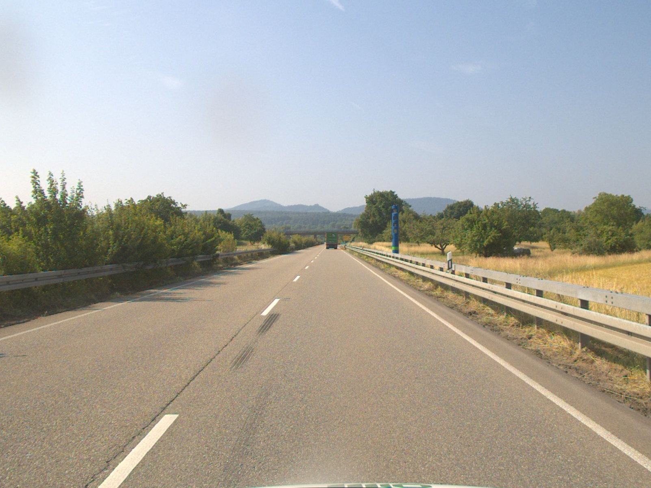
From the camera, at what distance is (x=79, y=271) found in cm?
1806

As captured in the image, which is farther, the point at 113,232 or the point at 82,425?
the point at 113,232

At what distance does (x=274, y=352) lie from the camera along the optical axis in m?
9.10

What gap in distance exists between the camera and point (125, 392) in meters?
6.69

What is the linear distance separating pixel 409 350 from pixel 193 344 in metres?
3.19

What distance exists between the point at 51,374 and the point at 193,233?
78.2 ft

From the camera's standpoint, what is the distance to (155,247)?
2344 cm

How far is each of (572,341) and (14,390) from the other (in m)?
7.44

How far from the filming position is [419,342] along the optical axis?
33.5 feet

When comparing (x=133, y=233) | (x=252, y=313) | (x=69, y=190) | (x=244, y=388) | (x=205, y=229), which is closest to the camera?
(x=244, y=388)

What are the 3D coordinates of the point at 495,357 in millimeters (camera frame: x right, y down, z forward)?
(2300, 1471, 8842)

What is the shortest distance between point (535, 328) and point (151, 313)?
25.4 feet

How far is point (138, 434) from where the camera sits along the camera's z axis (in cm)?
521

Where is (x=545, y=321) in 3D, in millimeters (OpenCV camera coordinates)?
(3756, 1260, 11107)

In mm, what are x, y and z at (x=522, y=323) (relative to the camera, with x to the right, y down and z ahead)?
(3814, 1466, 12651)

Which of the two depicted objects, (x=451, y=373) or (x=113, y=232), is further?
(x=113, y=232)

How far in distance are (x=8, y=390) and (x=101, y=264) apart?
13112 millimetres

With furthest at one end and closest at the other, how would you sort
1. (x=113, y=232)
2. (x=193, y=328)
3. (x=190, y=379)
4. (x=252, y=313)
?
(x=113, y=232)
(x=252, y=313)
(x=193, y=328)
(x=190, y=379)

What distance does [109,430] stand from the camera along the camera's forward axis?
214 inches

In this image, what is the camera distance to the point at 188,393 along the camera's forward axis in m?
6.64

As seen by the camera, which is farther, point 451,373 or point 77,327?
point 77,327

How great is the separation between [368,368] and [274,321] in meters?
4.92

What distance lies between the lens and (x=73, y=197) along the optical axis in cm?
1845
